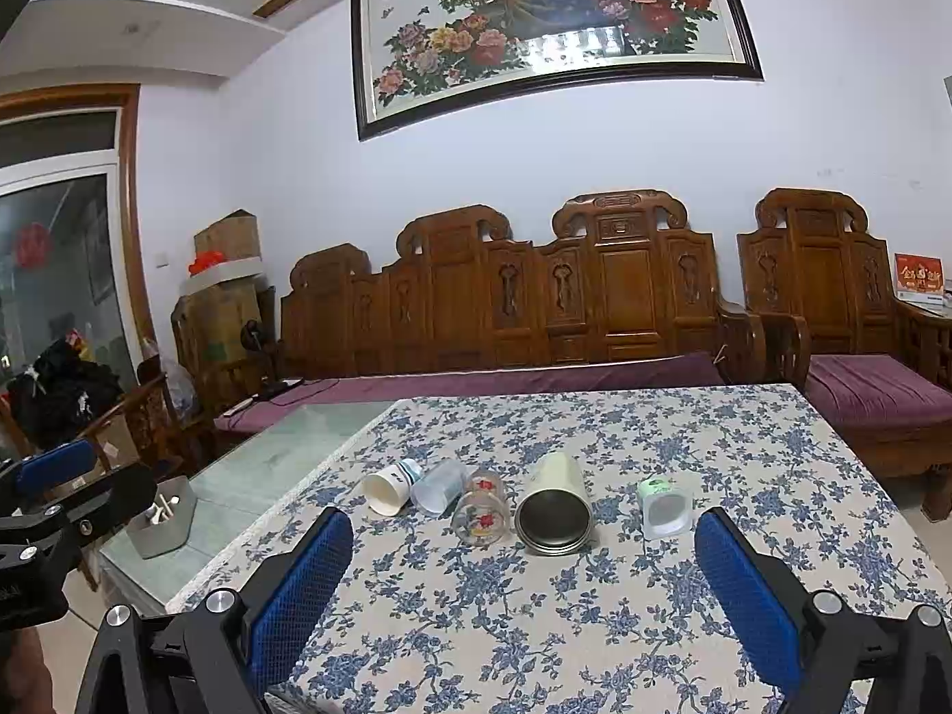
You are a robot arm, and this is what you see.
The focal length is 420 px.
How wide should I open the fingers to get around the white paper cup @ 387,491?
0.060 m

